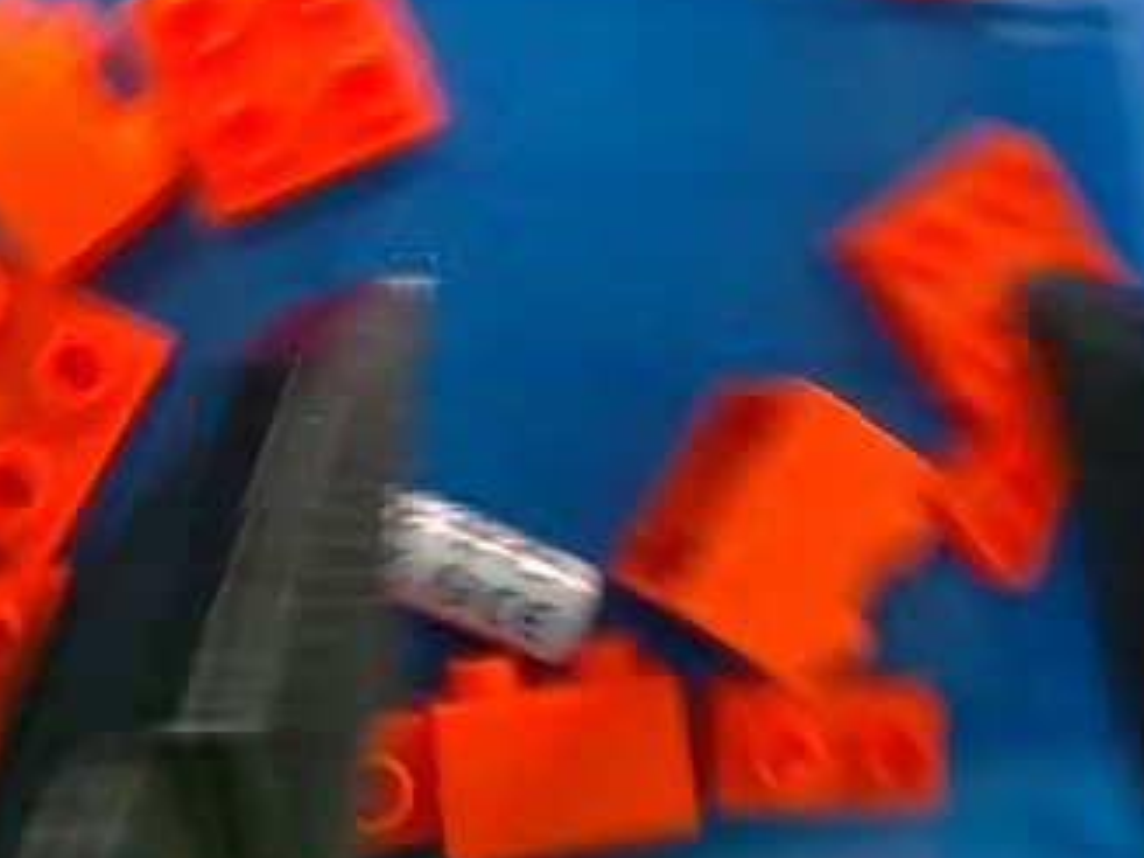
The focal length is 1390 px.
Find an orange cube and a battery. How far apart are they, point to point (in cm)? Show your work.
Orange cube: pixel (785, 509), depth ≈ 15.2 cm
Battery: pixel (460, 562), depth ≈ 15.6 cm
Gap across the image ≈ 3.7 cm
Depth gap = 15.6 - 15.2 = 0.4 cm
Straight-line distance = √(gap across the image² + depth gap²) = √(3.7² + 0.4²) = 3.7 cm
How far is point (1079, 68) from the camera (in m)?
0.189
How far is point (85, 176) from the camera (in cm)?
15.4
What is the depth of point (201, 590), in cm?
6.7
